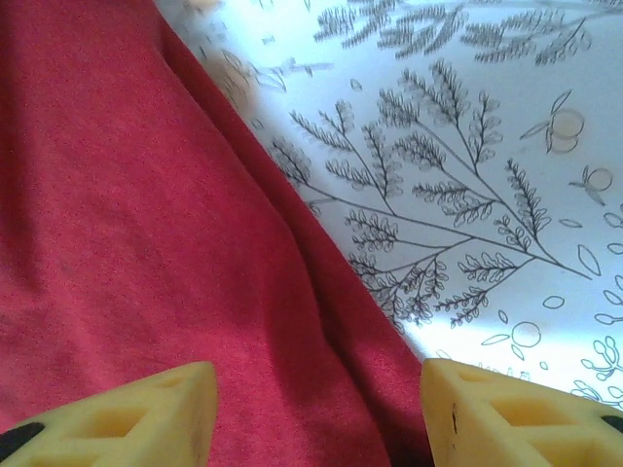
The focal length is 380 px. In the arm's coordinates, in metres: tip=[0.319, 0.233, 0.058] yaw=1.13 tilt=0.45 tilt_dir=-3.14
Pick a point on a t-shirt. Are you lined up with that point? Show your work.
T-shirt: at (127, 243)
Spot straight below the gripper: (340, 332)
Gap right in the image ≈ -0.074 m
Gap up in the image ≈ 0.031 m
Image right, in the arm's axes = (cos(yaw), sin(yaw)) = (cos(1.13), sin(1.13)) = (0.427, 0.904)
Image up, in the arm's axes = (-sin(yaw), cos(yaw)) = (-0.904, 0.427)
Move = gap right * image right + gap up * image up = -0.074 * (0.427, 0.904) + 0.031 * (-0.904, 0.427) = (-0.060, -0.054) m
New position = tip + move = (0.319, 0.233) + (-0.060, -0.054) = (0.259, 0.179) m
Length of the move = sqrt((-0.060)^2 + (-0.054)^2) = 0.081 m
Lined up (within 0.02 m)? 0.081 >= 0.02, so no
